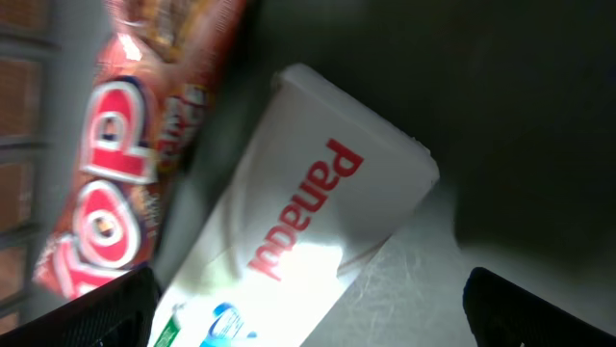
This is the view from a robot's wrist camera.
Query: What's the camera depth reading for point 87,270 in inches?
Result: 4.4 inches
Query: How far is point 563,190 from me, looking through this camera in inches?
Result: 3.8 inches
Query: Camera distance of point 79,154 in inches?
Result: 4.5 inches
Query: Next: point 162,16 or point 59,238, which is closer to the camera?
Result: point 162,16
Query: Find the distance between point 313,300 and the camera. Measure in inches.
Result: 3.8 inches
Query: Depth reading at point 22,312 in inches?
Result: 5.3 inches
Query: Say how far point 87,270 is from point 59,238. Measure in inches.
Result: 0.6 inches
